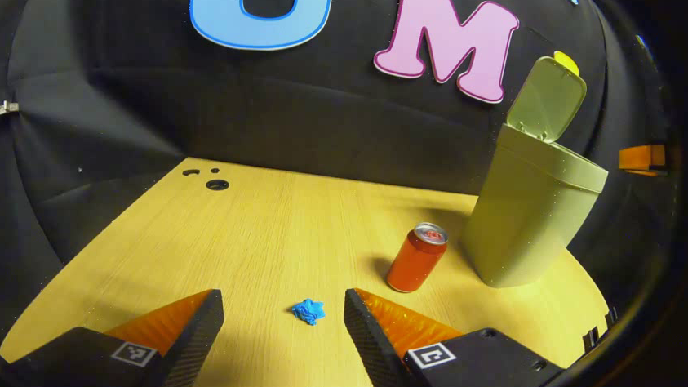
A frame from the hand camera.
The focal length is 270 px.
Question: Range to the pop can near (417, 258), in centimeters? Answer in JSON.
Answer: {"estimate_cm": 34.9}

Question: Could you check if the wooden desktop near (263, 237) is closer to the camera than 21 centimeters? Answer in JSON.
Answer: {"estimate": false}

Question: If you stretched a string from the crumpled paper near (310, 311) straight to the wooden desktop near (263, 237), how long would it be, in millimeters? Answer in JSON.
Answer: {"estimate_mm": 187}

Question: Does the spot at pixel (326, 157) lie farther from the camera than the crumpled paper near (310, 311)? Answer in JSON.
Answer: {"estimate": true}

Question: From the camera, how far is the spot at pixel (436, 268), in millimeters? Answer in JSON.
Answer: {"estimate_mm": 454}

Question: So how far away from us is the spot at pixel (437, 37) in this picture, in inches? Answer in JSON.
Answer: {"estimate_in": 18.1}

